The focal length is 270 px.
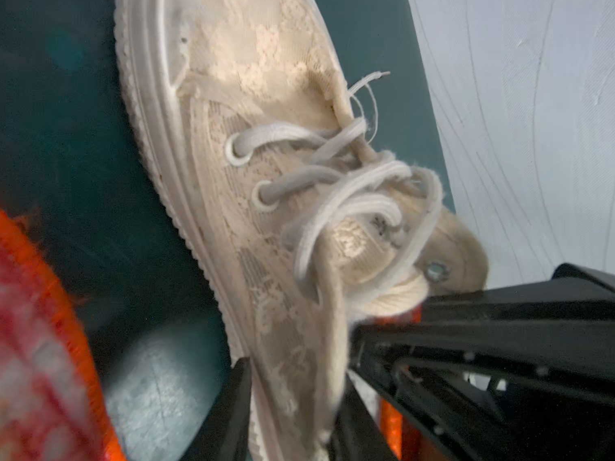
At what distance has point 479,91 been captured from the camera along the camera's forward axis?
14.89 inches

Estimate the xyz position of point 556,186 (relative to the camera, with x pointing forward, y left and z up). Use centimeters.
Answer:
(37.9, -32.4, 5.4)

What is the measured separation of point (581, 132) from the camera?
34.3 centimetres

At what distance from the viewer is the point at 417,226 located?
0.091 meters

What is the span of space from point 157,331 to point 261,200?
2.80 inches

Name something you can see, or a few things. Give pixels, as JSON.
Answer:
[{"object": "orange insole", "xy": [392, 420]}]

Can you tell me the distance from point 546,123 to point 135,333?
47.0cm

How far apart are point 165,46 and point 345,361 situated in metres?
0.113

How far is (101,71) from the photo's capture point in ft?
0.336

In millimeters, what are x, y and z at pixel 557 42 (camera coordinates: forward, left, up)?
(320, -277, 197)

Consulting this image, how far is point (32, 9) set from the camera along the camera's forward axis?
8.8 centimetres

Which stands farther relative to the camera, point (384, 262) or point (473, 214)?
point (473, 214)

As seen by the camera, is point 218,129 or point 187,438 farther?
point 187,438

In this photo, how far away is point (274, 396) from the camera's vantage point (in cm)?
8.6

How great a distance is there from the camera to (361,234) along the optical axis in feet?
0.295

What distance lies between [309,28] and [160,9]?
0.059 meters

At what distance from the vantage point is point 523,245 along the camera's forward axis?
433mm
